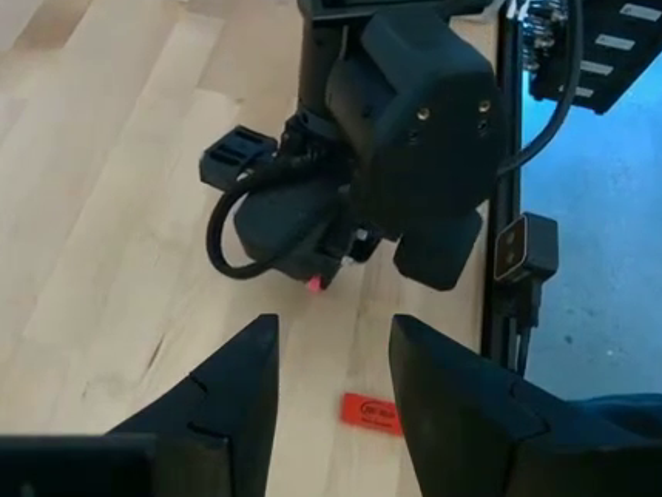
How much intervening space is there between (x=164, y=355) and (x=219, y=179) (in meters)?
0.134

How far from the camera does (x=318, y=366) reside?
1.196 ft

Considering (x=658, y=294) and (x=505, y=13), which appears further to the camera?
(x=658, y=294)

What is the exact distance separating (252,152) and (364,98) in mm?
142

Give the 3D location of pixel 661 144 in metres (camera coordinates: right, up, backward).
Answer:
(1.039, 0.329, -1.667)

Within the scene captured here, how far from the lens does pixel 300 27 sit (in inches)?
21.10

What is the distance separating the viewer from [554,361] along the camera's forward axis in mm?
1269

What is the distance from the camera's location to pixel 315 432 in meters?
0.343

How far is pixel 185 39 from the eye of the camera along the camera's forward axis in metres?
0.499

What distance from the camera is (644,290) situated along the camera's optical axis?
4.589 feet

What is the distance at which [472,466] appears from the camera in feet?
0.230

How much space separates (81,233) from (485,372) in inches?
15.00

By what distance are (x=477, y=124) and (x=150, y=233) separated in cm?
28.5

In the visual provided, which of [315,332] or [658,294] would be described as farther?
[658,294]

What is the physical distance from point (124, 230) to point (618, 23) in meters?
0.651

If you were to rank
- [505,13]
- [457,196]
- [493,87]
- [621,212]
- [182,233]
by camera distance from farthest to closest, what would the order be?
1. [621,212]
2. [505,13]
3. [182,233]
4. [457,196]
5. [493,87]

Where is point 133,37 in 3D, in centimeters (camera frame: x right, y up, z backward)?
(-20.0, 21.3, -49.1)

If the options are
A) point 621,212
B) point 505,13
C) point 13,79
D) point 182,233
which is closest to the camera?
point 182,233

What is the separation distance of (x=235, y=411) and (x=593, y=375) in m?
1.394

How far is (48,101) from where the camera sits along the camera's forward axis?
44.1 centimetres

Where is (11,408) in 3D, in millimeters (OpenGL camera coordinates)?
(-218, -109, -319)

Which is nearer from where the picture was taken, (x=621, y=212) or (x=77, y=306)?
(x=77, y=306)

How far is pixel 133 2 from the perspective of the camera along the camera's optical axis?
0.514 metres
